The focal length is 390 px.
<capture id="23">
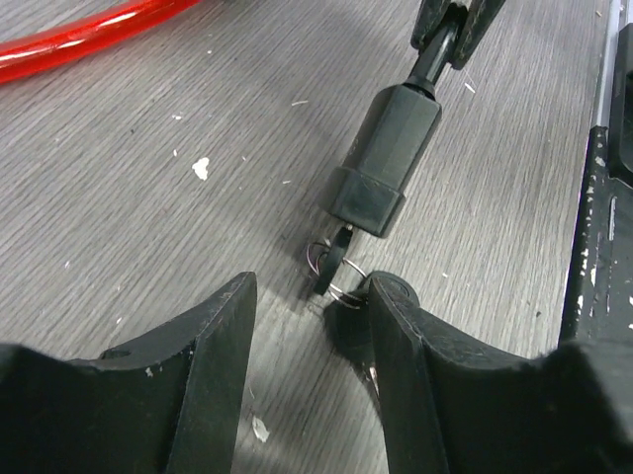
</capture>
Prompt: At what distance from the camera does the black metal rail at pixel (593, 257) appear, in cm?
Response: 23 cm, roughly.

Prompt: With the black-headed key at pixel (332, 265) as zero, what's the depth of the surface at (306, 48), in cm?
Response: About 7 cm.

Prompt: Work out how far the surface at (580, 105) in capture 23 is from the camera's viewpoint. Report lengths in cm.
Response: It's about 29 cm away.

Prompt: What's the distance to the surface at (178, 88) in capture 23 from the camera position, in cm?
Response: 18 cm from the camera.

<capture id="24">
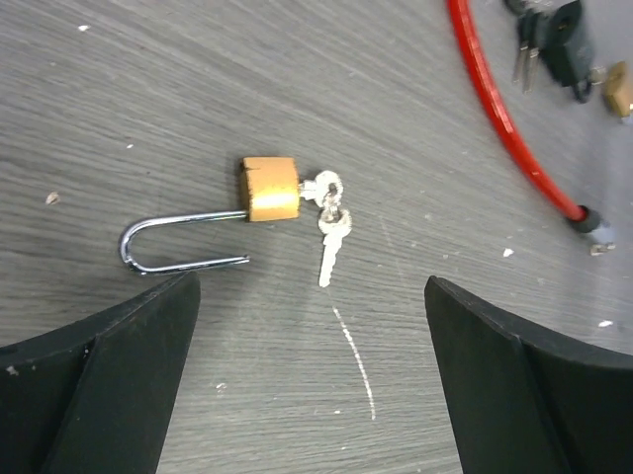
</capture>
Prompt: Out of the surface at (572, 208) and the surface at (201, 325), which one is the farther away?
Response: The surface at (572, 208) is deeper.

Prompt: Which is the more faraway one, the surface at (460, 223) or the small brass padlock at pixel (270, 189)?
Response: I think the surface at (460, 223).

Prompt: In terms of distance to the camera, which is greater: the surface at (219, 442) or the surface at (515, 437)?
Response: That's the surface at (219, 442).

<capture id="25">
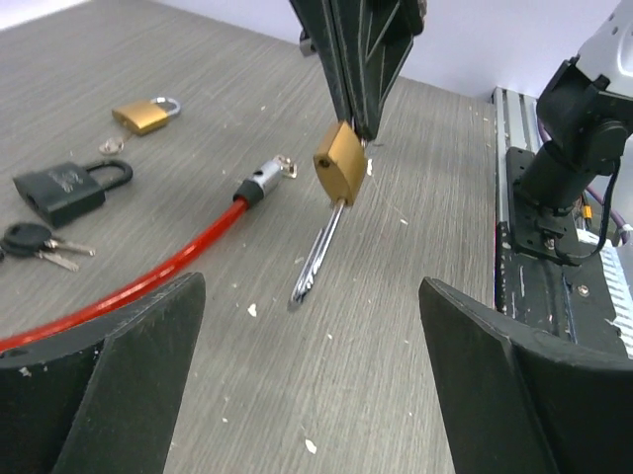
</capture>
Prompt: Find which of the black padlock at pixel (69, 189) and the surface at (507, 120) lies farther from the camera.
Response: That would be the surface at (507, 120).

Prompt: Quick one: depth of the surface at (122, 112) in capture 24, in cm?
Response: Depth: 15 cm.

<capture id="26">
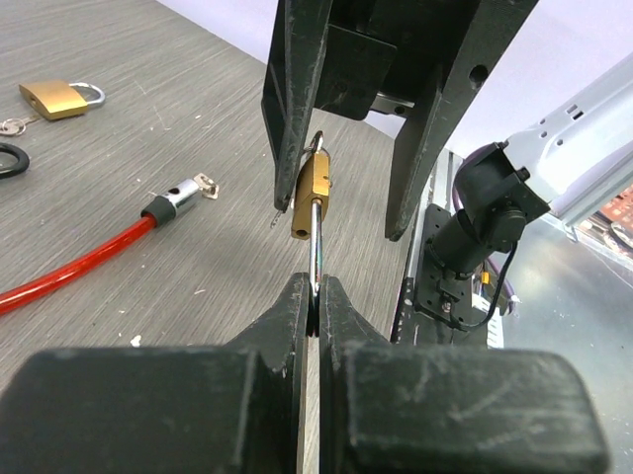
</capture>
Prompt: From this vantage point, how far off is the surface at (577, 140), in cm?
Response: Around 34 cm.

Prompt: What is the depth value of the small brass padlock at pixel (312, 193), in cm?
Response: 16 cm, roughly.

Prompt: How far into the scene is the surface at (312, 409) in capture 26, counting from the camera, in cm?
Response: The depth is 30 cm.

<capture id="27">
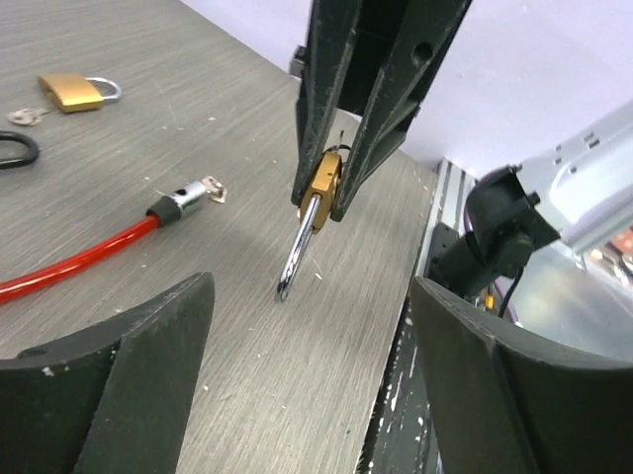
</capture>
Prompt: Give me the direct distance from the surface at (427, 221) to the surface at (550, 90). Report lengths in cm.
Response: Close to 29 cm.

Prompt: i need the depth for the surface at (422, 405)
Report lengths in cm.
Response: That's 35 cm.

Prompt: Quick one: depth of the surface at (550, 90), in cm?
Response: Maybe 59 cm.

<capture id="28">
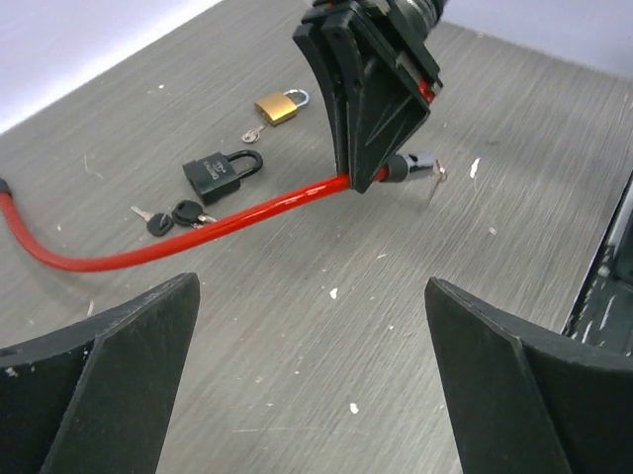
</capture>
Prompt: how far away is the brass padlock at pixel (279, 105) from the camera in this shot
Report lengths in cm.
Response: Roughly 51 cm.

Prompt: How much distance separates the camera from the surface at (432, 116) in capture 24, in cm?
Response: The depth is 26 cm.

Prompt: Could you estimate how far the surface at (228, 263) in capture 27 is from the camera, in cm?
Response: Somewhere near 36 cm.

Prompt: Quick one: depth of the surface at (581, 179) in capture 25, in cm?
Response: It's 40 cm away.

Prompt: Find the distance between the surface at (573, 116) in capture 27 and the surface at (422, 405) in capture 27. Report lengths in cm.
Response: It comes to 53 cm.

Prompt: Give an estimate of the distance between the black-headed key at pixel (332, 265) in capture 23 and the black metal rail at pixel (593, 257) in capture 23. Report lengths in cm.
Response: Looks like 18 cm.

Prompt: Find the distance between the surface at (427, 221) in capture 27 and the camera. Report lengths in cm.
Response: The depth is 55 cm.

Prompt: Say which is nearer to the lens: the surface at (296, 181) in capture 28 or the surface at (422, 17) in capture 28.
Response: I'd say the surface at (422, 17) in capture 28.

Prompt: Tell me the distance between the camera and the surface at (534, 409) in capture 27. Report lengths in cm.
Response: Estimated at 6 cm.

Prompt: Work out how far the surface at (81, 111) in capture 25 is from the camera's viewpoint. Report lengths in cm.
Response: 44 cm, roughly.

